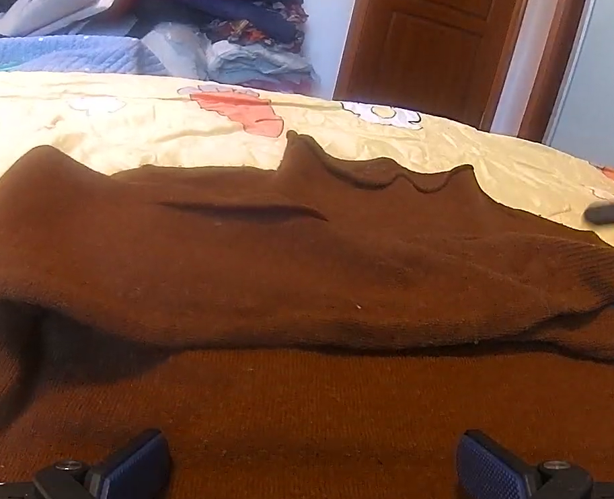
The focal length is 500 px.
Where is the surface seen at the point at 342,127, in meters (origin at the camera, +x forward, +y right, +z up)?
(0.511, 0.036, 0.127)

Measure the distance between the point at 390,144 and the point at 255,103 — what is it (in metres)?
0.157

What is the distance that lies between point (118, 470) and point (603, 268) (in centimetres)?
25.6

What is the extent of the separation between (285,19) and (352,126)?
1.581 metres

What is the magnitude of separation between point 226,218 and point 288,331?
0.085m

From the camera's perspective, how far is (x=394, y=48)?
2.306 meters

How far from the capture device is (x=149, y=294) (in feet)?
0.604

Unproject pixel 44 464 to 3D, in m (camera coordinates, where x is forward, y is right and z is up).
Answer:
(0.118, -0.074, -0.057)

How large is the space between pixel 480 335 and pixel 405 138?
348 millimetres

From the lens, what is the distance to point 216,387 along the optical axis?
0.538ft

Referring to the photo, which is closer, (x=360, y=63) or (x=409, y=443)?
(x=409, y=443)

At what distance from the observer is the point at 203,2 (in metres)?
1.667

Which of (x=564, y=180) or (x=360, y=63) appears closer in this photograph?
(x=564, y=180)

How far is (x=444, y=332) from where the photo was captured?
0.667 ft

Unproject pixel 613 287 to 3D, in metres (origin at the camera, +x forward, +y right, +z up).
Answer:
(0.240, 0.168, -0.016)

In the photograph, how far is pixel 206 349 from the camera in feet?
0.583

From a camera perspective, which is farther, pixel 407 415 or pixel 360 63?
pixel 360 63

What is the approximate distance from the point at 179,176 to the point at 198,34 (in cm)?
164.5

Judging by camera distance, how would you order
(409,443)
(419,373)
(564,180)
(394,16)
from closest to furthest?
(409,443), (419,373), (564,180), (394,16)

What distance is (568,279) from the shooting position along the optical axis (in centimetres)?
24.5

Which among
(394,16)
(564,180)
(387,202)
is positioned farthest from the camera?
(394,16)

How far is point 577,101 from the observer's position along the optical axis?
1.302m

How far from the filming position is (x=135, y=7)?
1.584 m
